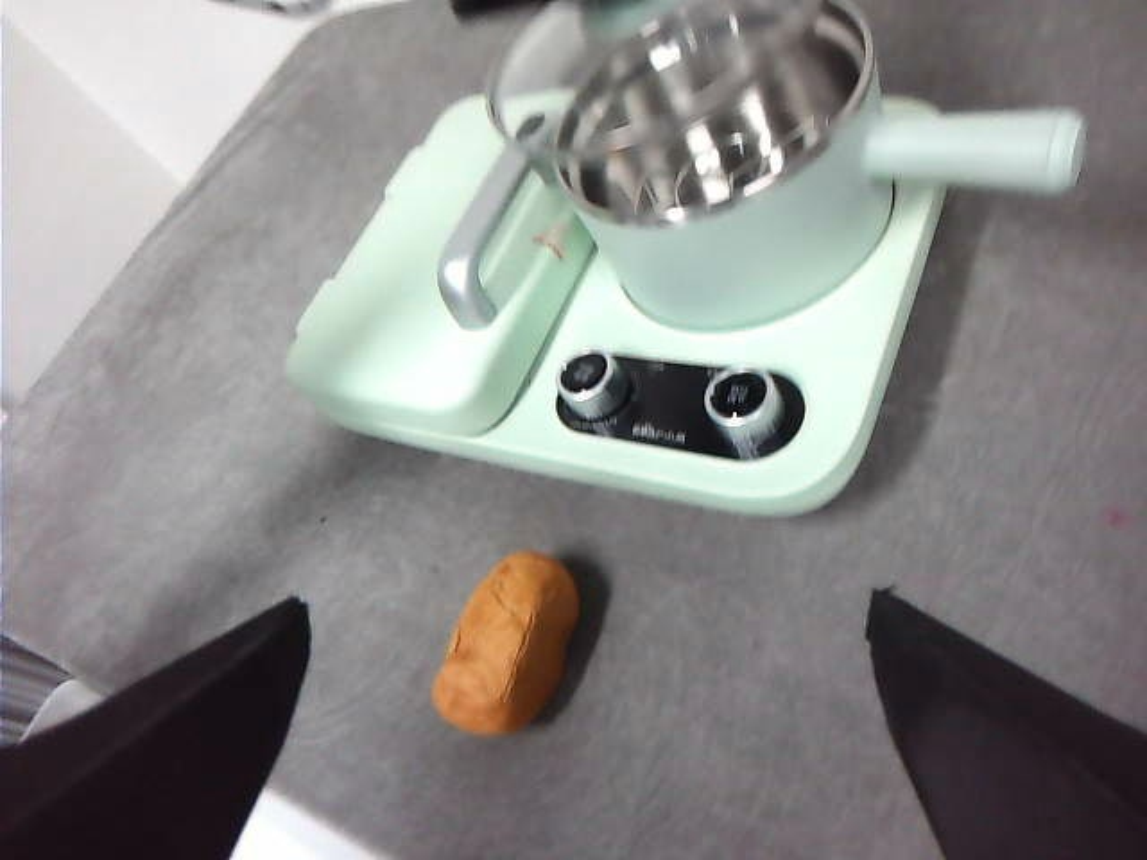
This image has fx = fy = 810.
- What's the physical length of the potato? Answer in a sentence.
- The length of the potato is about 8.9 cm.
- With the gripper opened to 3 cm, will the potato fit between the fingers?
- no
